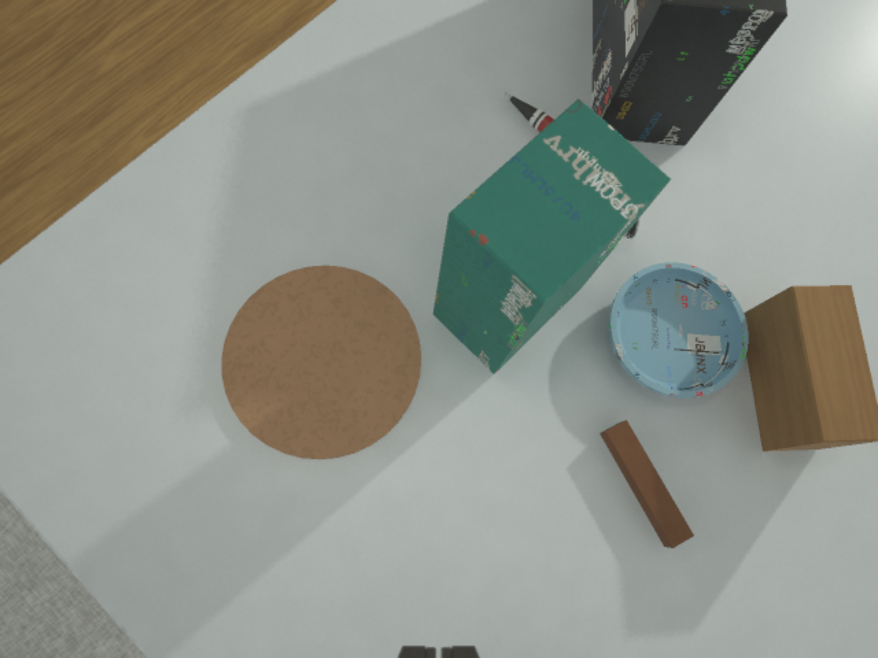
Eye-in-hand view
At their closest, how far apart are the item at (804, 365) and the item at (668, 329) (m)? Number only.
0.007
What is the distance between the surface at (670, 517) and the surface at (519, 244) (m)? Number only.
0.172
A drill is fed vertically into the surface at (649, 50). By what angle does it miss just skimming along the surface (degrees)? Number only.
0
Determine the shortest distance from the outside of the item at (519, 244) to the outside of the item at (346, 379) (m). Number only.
0.012
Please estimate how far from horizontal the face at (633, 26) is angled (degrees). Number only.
90
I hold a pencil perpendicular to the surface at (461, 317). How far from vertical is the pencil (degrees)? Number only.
90
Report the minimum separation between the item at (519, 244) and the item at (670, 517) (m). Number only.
0.059
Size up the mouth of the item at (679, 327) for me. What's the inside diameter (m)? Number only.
0.066
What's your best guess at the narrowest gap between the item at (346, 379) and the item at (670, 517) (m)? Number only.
0.097
